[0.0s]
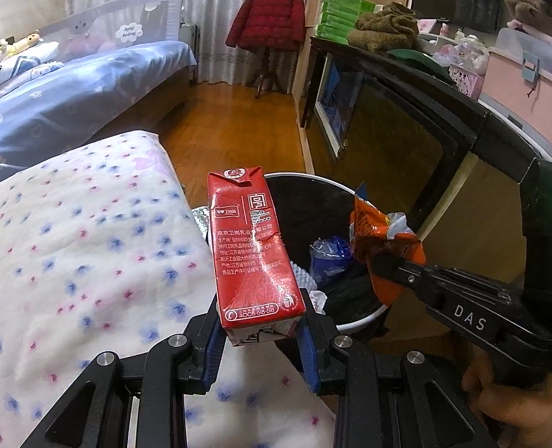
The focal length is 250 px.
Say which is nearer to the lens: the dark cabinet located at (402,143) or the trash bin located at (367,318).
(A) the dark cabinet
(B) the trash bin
B
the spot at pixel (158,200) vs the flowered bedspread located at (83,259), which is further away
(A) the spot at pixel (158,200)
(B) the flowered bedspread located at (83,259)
A
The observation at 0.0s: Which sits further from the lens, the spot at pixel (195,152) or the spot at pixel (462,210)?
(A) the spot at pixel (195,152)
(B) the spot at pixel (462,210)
A
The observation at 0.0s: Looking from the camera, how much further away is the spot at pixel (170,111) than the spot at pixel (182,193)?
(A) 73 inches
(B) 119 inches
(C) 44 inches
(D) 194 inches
C
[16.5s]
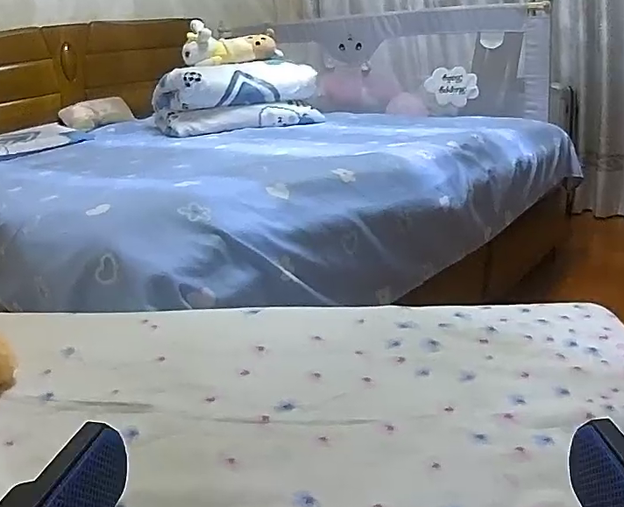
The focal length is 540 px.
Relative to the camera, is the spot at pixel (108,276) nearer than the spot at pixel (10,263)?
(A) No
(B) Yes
B
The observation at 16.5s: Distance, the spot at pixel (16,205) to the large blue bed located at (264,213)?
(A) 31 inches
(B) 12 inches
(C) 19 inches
C
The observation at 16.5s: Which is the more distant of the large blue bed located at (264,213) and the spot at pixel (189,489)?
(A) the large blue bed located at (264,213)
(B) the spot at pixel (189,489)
A
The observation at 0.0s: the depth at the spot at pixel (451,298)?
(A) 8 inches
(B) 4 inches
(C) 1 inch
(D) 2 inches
B
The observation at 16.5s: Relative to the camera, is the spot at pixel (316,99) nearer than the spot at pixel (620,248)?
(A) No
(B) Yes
A
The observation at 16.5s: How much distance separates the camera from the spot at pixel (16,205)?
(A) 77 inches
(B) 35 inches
B
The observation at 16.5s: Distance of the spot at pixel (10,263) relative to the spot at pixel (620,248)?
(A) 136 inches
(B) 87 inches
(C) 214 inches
B
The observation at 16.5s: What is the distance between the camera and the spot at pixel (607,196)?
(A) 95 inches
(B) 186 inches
A
